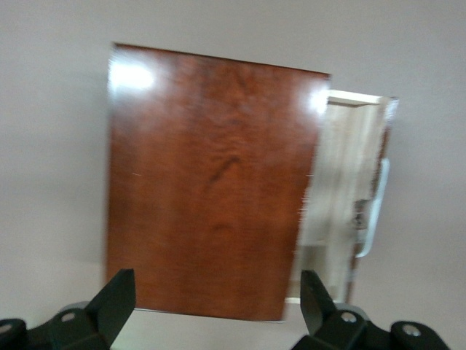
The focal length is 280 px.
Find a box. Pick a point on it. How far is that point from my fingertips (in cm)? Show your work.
Where the fingertips would meet: pixel (217, 284), depth ≈ 16.4 cm
Box: pixel (211, 183), depth ≈ 35.6 cm
Forward = object depth - fingertip depth = 35.6 - 16.4 = 19.2 cm
Right of the fingertips ≈ -2.0 cm
Down from the fingertips ≈ -5.6 cm
Distance = √(forward² + right² + down²) = √(19.2² + (-2.0)² + (-5.6)²) = 20.1 cm
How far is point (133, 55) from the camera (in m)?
0.325
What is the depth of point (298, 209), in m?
0.364
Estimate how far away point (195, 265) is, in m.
0.378
